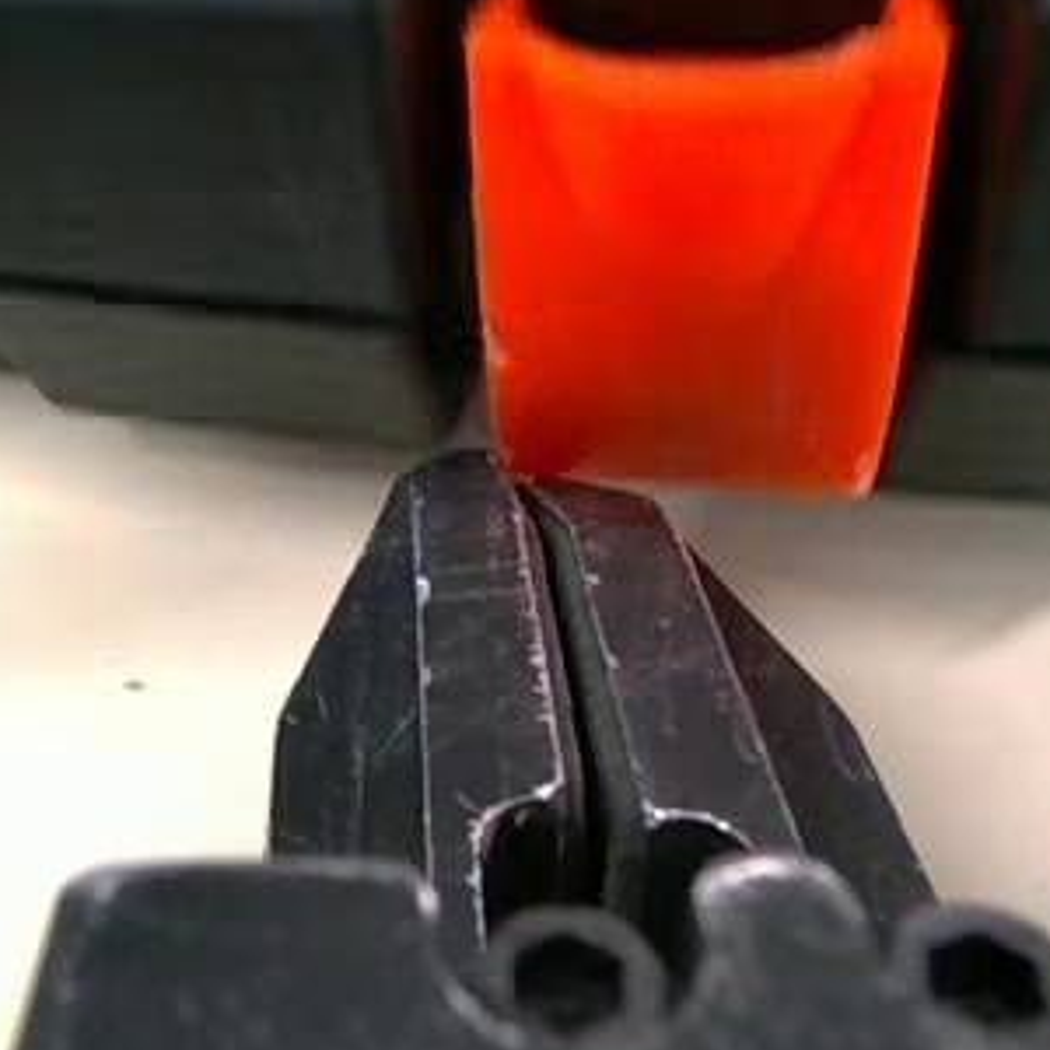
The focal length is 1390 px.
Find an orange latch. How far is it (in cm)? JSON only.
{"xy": [698, 218], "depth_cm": 7.9}
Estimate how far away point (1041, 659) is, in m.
0.10
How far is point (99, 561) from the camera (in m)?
0.12
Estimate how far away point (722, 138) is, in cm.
7.6
